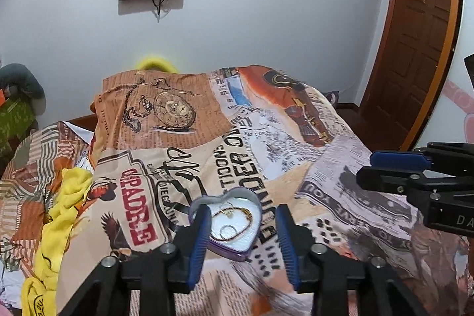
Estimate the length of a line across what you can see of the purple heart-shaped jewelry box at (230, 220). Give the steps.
True size ≈ 9.6 cm
Opposite edges: (191, 204), (258, 232)
Apparent size = √((258 - 191)² + (232 - 204)²) = 73 px
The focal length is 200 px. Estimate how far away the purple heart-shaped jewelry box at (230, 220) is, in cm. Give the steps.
Distance = focal length × true size / apparent size = 200 × 9.6 / 73 = 26.3 cm
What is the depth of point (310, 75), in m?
1.64
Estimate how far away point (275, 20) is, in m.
1.21
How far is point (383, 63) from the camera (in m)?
1.53
